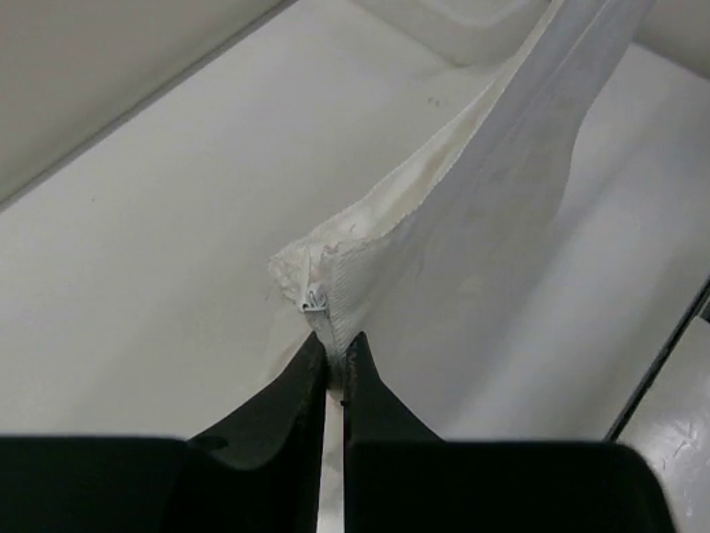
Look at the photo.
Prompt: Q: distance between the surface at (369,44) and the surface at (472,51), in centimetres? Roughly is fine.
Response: 16 centimetres

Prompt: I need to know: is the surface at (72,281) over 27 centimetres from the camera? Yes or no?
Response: Yes

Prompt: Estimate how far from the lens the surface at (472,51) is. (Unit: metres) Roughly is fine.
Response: 0.74 metres

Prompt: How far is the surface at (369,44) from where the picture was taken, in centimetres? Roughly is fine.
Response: 81 centimetres

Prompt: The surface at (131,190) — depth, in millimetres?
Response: 682 millimetres

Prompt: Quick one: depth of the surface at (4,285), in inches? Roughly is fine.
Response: 24 inches

